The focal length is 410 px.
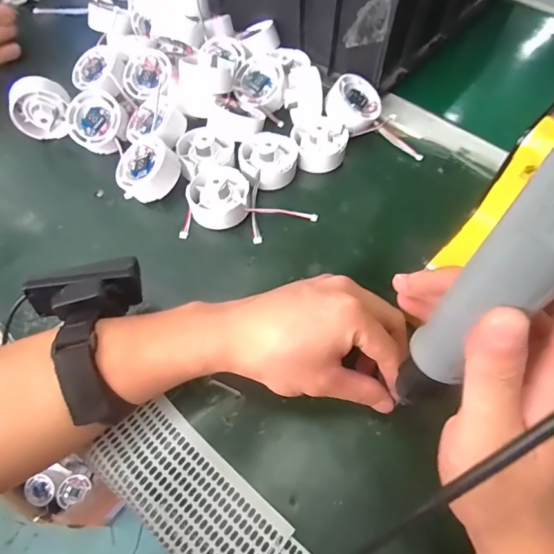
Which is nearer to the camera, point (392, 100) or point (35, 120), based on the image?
point (35, 120)

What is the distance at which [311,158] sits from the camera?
1.322 feet

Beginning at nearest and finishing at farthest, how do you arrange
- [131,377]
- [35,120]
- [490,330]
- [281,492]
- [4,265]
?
[490,330], [131,377], [281,492], [4,265], [35,120]

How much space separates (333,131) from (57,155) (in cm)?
28.7

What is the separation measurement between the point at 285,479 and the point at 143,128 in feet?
1.095

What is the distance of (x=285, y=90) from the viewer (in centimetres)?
42.2

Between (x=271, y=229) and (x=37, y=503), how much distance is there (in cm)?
70.5

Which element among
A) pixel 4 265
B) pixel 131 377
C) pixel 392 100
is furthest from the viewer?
pixel 392 100

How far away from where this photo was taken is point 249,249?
0.360 metres

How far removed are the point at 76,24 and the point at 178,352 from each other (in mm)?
554

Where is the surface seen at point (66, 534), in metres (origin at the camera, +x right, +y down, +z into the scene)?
(-0.469, 0.572, 0.913)

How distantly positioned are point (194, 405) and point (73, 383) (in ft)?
0.267

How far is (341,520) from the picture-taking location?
0.261 meters

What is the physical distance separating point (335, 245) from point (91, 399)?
22.0 centimetres

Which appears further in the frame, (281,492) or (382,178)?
(382,178)

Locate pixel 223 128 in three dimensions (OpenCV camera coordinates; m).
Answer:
(-0.052, -0.146, 0.405)

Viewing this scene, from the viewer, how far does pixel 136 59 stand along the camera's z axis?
1.423ft

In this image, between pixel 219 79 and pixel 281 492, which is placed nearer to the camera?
pixel 281 492

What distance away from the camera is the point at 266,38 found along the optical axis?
1.494 ft

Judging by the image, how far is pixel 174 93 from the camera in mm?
422

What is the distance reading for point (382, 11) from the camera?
0.388m

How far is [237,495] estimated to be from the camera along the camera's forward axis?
260mm

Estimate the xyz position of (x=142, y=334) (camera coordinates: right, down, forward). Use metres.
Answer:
(-0.082, 0.035, 0.252)
